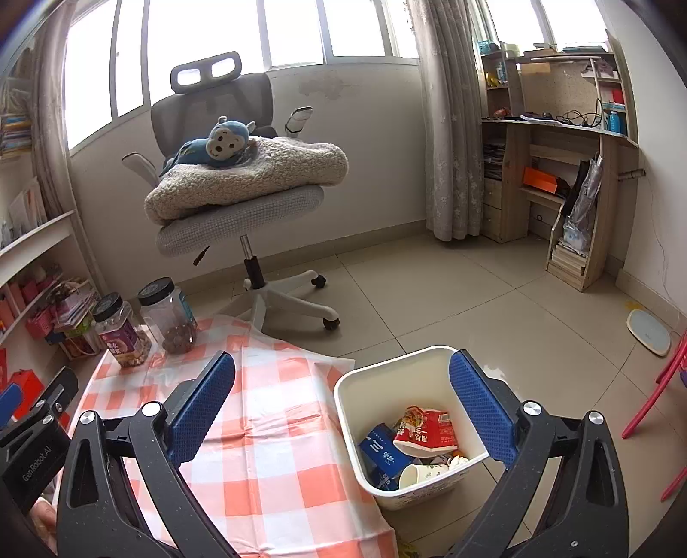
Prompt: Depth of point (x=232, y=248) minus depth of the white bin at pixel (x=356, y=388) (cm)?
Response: 91.8

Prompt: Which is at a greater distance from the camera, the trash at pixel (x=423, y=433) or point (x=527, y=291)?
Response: point (x=527, y=291)

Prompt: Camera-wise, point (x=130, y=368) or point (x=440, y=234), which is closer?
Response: point (x=130, y=368)

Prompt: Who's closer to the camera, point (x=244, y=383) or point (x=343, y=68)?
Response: point (x=244, y=383)

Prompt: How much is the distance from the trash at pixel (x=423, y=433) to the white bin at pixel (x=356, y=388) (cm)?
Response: 17.3

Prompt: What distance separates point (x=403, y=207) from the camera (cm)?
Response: 150.7

